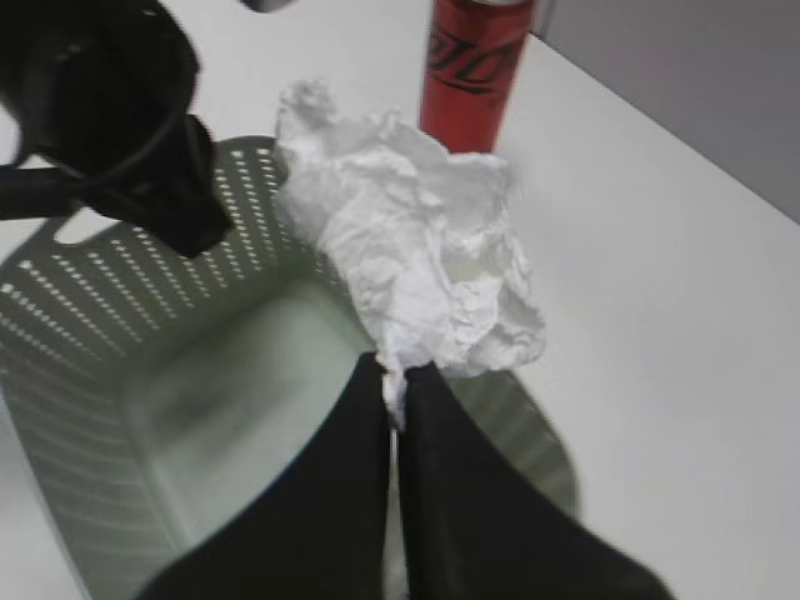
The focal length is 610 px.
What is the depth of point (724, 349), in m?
0.37
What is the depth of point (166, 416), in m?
0.32
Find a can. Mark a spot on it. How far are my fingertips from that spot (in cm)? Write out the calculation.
Where the fingertips would meet: pixel (396, 405), depth: about 12.1 cm
Can: pixel (483, 69), depth: about 30.1 cm
Forward = object depth - fingertip depth = 30.1 - 12.1 = 18.0 cm
Right of the fingertips: about 4.0 cm
Down from the fingertips: about -12.7 cm
Distance = sqrt(forward^2 + right^2 + down^2) = sqrt(18.0^2 + 4.0^2 + (-12.7)^2) = 22.4 cm
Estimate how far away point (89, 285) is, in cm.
27.0
